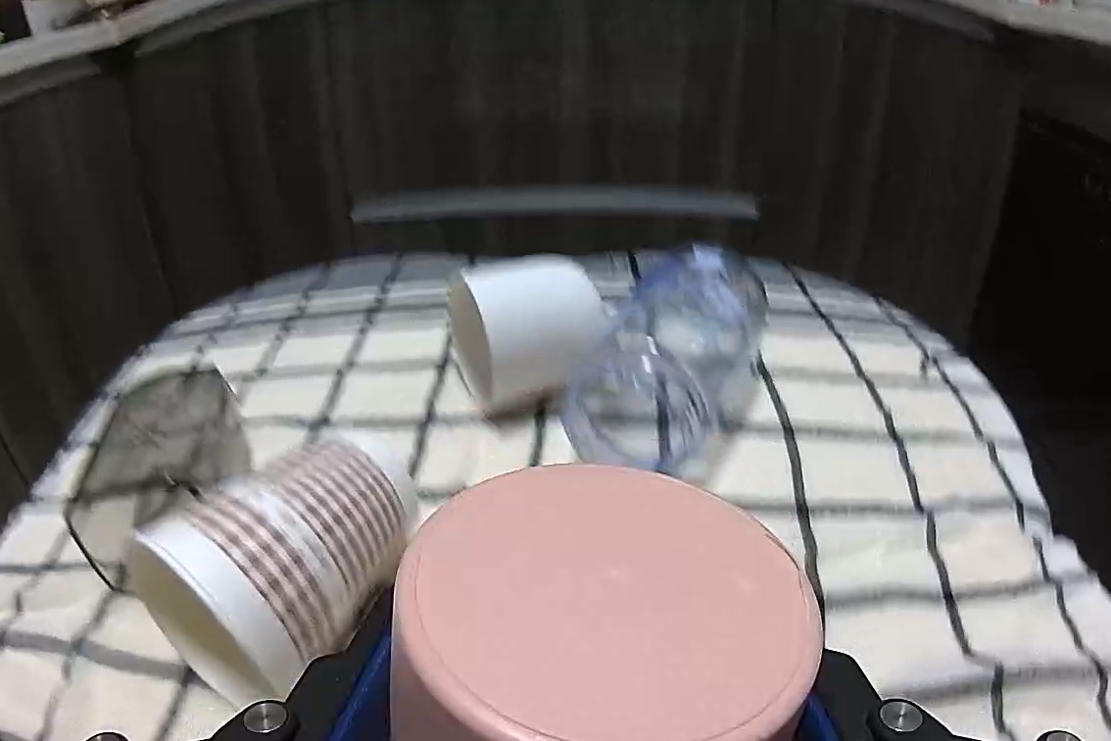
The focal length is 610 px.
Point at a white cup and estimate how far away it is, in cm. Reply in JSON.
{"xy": [525, 319], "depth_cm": 26.6}
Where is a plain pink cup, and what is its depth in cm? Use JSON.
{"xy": [607, 647], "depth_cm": 7.2}
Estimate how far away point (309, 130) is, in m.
0.71
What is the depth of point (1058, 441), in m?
0.65
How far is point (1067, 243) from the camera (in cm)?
58.3
